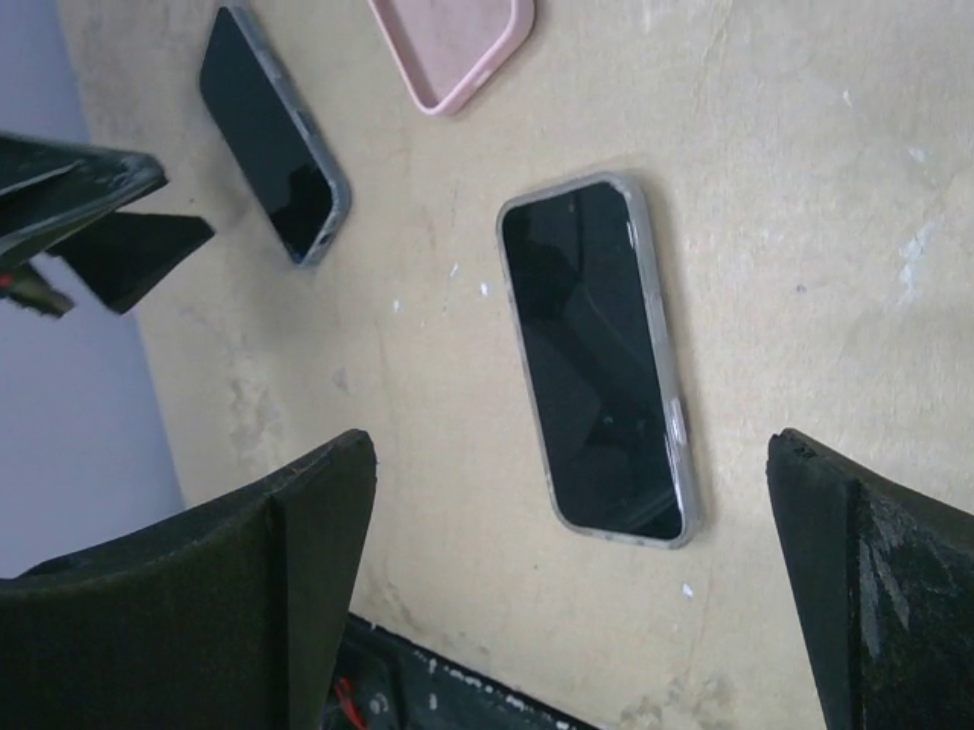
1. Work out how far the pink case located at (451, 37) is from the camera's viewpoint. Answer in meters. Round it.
I'd estimate 0.29 meters.
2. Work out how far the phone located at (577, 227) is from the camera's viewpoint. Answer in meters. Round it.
I'd estimate 0.26 meters.
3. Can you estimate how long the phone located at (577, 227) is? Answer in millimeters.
Around 150 millimeters long.
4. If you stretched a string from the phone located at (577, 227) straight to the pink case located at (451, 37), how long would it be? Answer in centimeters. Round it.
Approximately 11 centimeters.
